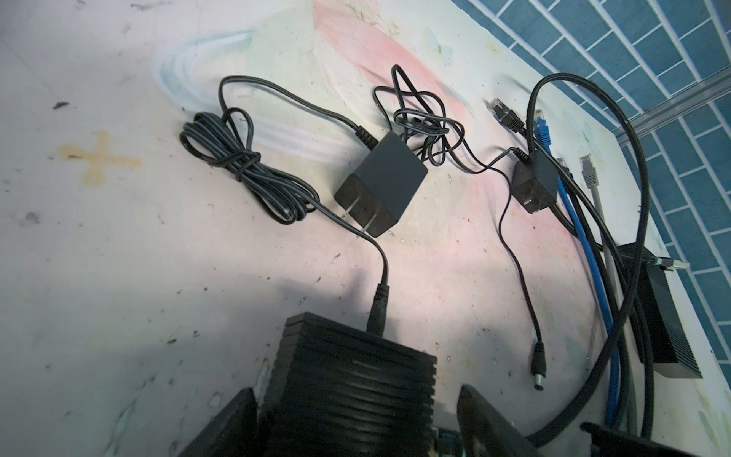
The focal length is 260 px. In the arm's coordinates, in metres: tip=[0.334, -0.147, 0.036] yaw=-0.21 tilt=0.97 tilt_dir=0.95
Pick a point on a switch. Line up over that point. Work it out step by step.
Switch: at (347, 380)
Spot straight below the gripper: (353, 398)
Gap right in the picture: about -0.008 m
Gap up in the picture: about 0.007 m
Picture right, in the arm's axes = (cos(yaw), sin(yaw)) = (cos(-0.21), sin(-0.21)) = (0.978, -0.208)
Picture up, in the arm's axes = (-sin(yaw), cos(yaw)) = (0.208, 0.978)
Move = gap right * picture right + gap up * picture up = -0.008 * (0.978, -0.208) + 0.007 * (0.208, 0.978) = (-0.006, 0.009) m
Target = tip + move = (0.334, -0.147) + (-0.006, 0.009) = (0.328, -0.138) m
Distance to move = sqrt((-0.006)^2 + 0.009^2) = 0.011 m
Lined up already (within 0.02 m)? 0.011 < 0.02, so yes
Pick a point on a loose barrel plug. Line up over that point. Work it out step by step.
Loose barrel plug: at (539, 366)
Spot straight below the gripper: (353, 398)
Gap right in the picture: about 0.165 m
Gap up in the picture: about 0.009 m
Picture right, in the arm's axes = (cos(yaw), sin(yaw)) = (cos(-0.21), sin(-0.21)) = (0.978, -0.208)
Picture up, in the arm's axes = (-sin(yaw), cos(yaw)) = (0.208, 0.978)
Move = gap right * picture right + gap up * picture up = 0.165 * (0.978, -0.208) + 0.009 * (0.208, 0.978) = (0.163, -0.026) m
Target = tip + move = (0.334, -0.147) + (0.163, -0.026) = (0.497, -0.173) m
Distance to move = sqrt(0.163^2 + (-0.026)^2) = 0.165 m
Lined up already (within 0.02 m)? 0.165 >= 0.02, so no
